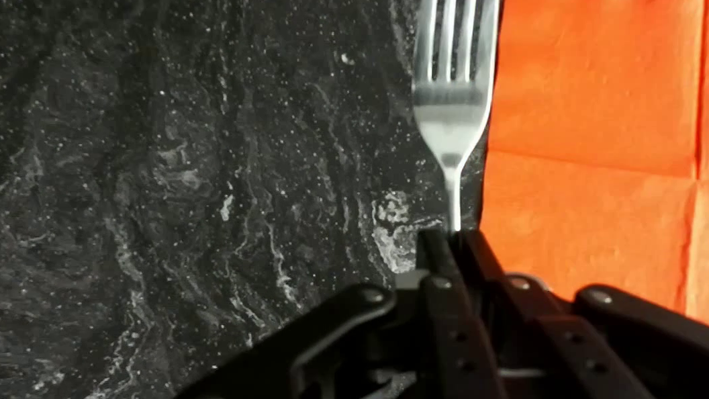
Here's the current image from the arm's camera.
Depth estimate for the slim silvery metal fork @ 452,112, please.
About 17.3 centimetres from the camera.
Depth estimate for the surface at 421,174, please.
About 26.1 centimetres from the camera.
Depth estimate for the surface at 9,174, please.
About 23.9 centimetres from the camera.
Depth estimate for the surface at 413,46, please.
About 26.7 centimetres from the camera.
